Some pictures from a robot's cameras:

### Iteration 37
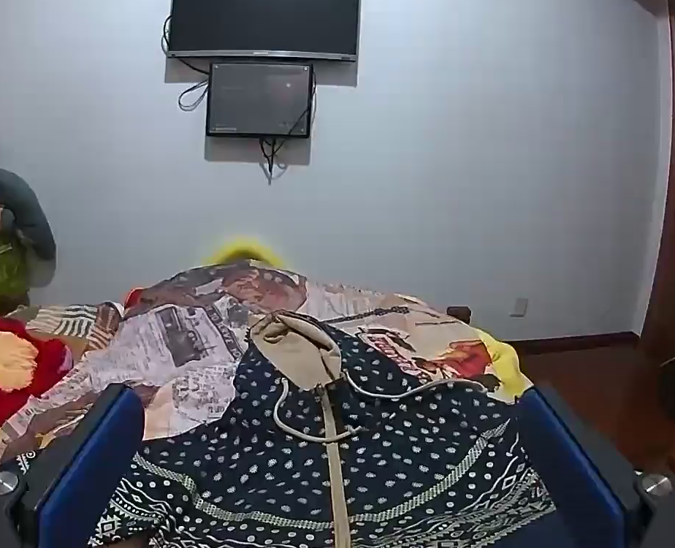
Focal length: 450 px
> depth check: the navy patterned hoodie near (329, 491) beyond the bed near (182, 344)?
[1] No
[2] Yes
1
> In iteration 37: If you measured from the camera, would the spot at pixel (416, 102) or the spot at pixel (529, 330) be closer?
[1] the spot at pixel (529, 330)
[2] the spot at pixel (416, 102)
2

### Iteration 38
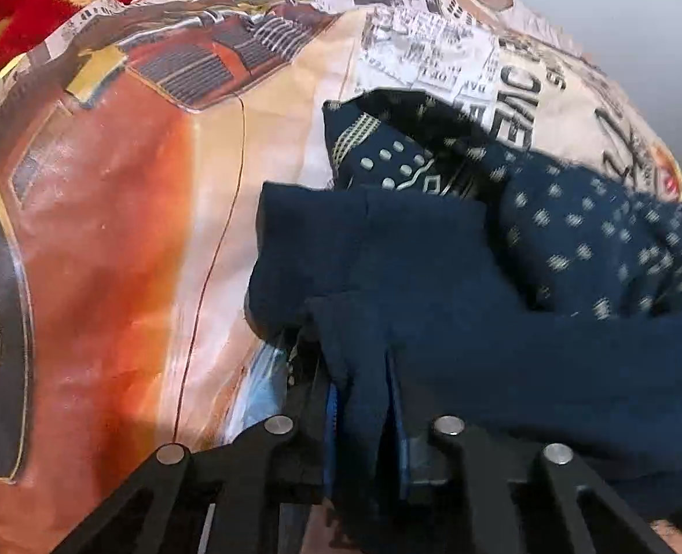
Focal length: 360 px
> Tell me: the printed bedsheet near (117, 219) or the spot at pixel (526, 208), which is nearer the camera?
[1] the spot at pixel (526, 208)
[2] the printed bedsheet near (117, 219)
2
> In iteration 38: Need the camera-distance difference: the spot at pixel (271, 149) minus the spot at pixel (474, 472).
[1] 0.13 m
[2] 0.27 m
1
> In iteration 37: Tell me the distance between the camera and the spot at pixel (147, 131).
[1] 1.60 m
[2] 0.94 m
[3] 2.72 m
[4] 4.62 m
1

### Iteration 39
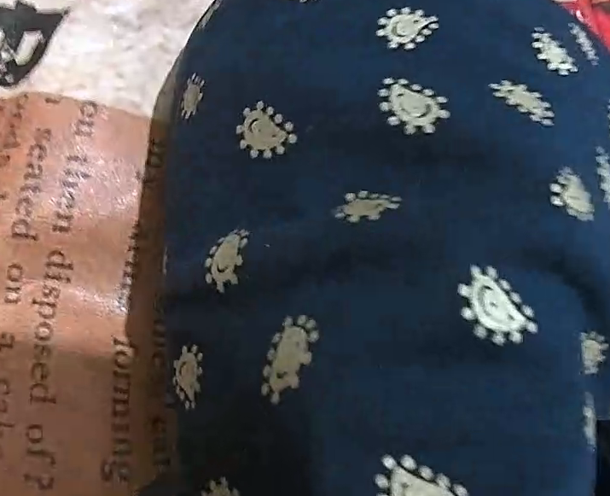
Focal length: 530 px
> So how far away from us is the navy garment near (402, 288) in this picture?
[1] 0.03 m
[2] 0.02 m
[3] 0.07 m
3
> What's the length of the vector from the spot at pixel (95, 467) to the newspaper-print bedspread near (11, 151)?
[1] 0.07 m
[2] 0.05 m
1
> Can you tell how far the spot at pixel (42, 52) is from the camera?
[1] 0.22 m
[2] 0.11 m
2
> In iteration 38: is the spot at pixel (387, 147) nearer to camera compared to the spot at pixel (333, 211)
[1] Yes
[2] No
2
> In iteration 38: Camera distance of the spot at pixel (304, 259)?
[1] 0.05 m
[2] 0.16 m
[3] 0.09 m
2
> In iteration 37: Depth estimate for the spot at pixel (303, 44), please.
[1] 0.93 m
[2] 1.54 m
2
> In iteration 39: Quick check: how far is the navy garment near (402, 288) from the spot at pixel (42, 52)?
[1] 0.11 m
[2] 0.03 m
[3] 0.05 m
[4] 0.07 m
1
